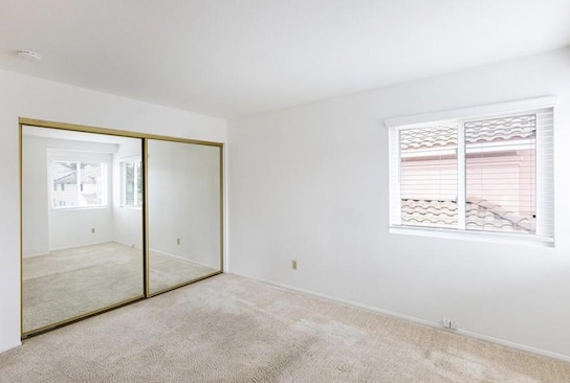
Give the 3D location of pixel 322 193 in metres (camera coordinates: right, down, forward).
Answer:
(0.45, 0.02, 3.72)

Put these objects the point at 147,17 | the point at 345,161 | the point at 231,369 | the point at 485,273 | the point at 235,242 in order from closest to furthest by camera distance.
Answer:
the point at 147,17
the point at 231,369
the point at 485,273
the point at 345,161
the point at 235,242

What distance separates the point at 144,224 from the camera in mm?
3658

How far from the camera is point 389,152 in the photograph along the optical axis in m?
3.23

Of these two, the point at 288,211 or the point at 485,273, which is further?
the point at 288,211

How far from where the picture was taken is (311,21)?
191cm

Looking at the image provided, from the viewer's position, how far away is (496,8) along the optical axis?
74.0 inches

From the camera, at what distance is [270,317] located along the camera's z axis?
10.3 feet

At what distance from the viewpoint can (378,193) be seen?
10.8 feet

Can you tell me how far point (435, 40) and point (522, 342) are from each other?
2586 mm

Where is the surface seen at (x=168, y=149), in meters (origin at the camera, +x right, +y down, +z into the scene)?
(-1.61, -0.58, 3.94)

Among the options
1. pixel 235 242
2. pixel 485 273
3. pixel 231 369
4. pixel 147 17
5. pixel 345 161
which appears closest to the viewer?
pixel 147 17

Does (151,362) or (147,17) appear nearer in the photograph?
(147,17)

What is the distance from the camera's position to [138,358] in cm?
232

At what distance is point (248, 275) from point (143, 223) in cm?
175

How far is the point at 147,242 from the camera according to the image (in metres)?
3.68

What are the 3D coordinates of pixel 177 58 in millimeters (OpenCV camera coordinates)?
(-885, -1090, 2382)

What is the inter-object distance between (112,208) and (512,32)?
438 cm

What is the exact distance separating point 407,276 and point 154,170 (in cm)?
328

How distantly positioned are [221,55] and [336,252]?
2.50m

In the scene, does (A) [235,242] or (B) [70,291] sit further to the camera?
(A) [235,242]

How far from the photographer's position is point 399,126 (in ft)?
10.4

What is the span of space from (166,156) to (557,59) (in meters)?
4.07
